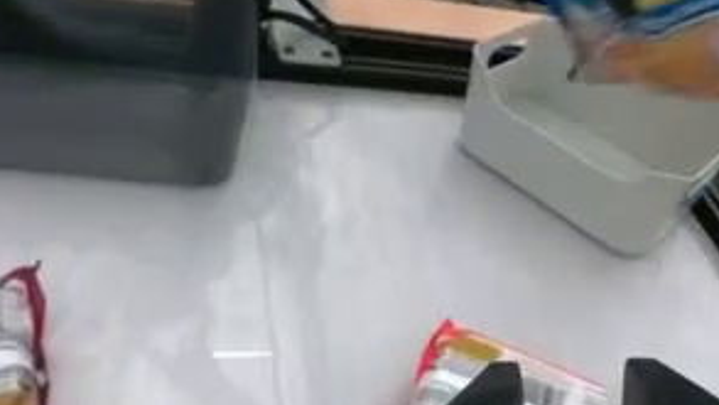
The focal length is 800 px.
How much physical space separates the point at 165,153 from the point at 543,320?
0.26m

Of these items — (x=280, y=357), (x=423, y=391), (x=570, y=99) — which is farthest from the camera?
(x=570, y=99)

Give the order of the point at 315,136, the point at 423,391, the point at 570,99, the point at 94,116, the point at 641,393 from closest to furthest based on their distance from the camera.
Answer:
the point at 641,393, the point at 423,391, the point at 94,116, the point at 315,136, the point at 570,99

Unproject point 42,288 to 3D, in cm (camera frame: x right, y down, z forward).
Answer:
(-16.5, 4.7, 44.9)

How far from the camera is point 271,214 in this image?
527 mm

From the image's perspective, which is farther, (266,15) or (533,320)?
(266,15)

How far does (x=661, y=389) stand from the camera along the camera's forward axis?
8.7cm

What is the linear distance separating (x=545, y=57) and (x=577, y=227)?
0.542 ft

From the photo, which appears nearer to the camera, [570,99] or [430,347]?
[430,347]

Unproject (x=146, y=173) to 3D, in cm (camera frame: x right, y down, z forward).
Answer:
(-12.9, -1.7, 52.1)

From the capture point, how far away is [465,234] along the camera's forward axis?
548 mm

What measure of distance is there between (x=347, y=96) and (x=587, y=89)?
7.87 inches

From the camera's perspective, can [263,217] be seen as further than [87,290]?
Yes

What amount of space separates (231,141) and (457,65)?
0.25 meters

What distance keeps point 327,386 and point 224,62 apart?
0.25m

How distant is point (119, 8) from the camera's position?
572 millimetres

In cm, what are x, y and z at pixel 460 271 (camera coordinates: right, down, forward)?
(6.7, 4.6, 51.8)

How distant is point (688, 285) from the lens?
549 mm

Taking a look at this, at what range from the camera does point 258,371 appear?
0.43 m

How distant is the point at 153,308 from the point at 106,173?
0.11m

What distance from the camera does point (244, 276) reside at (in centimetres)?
48.1

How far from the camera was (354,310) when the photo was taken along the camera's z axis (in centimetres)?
47.5

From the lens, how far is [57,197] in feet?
1.65
